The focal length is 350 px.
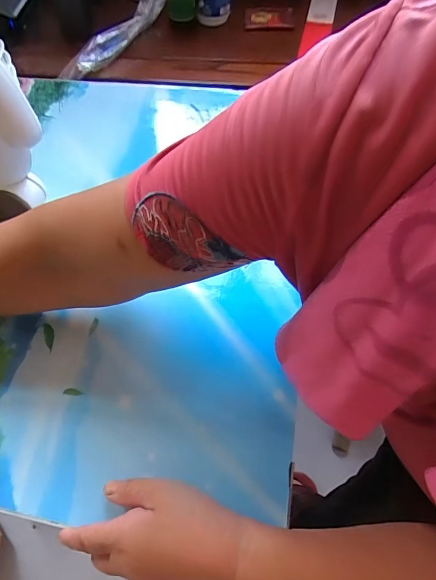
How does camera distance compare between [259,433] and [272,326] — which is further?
[272,326]

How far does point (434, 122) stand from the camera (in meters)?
0.171

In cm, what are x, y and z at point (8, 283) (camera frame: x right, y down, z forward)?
(-18.7, -0.4, 29.2)

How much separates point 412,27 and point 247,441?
0.977 ft

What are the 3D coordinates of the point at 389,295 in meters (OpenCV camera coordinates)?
(0.087, 0.006, 0.199)

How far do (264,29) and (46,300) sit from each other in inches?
27.61

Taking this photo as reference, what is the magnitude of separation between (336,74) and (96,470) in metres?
0.339

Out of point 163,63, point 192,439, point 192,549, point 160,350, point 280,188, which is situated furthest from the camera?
point 163,63

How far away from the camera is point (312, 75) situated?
19.6 cm

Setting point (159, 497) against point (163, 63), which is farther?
point (163, 63)

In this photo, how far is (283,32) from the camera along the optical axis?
751 millimetres

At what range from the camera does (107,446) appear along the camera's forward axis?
0.313 m

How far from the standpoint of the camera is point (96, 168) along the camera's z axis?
19.47 inches

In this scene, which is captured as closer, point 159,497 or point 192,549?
point 192,549

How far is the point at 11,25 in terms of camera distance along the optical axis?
2.384 ft

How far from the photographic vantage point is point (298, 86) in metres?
0.197

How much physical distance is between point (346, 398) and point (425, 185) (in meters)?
0.139

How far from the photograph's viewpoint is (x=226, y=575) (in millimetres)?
224

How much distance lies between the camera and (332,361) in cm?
24.0

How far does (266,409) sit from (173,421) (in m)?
0.091

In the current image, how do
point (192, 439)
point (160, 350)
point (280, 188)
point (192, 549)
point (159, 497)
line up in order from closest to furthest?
1. point (280, 188)
2. point (192, 549)
3. point (159, 497)
4. point (192, 439)
5. point (160, 350)

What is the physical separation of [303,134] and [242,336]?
0.225 m

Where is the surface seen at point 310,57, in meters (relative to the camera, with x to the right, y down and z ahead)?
(0.044, -0.114, 0.204)
